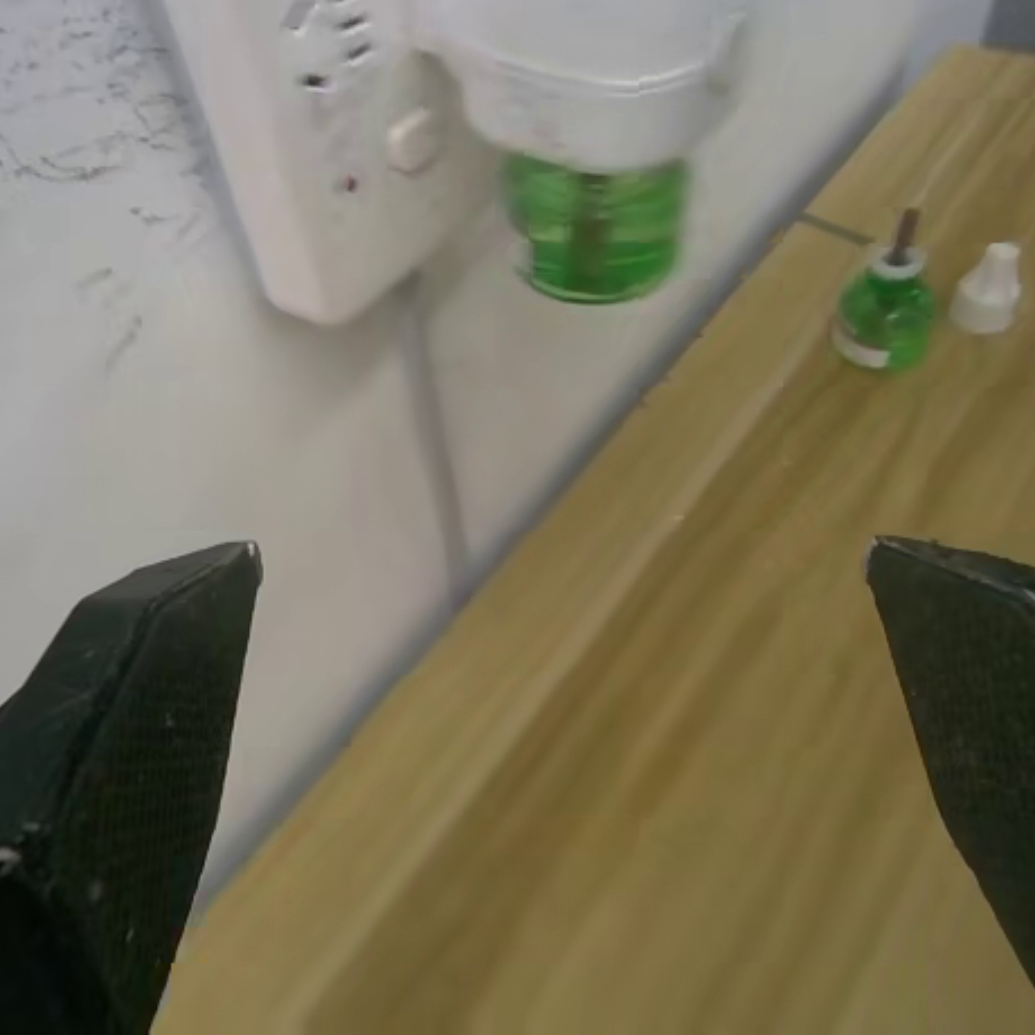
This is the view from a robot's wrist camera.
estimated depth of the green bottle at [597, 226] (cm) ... 20.2
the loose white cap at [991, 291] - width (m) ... 0.026
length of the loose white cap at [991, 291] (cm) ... 4.2
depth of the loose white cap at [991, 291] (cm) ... 40.9
